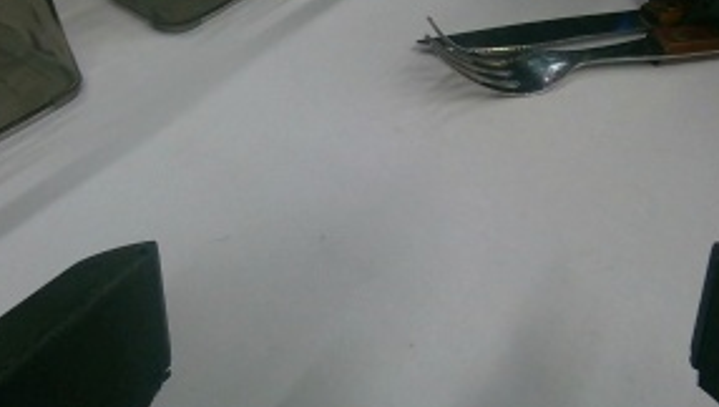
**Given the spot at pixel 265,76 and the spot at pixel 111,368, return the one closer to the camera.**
spot at pixel 111,368

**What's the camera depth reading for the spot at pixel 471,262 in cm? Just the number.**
15.3

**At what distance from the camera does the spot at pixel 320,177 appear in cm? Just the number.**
16.9

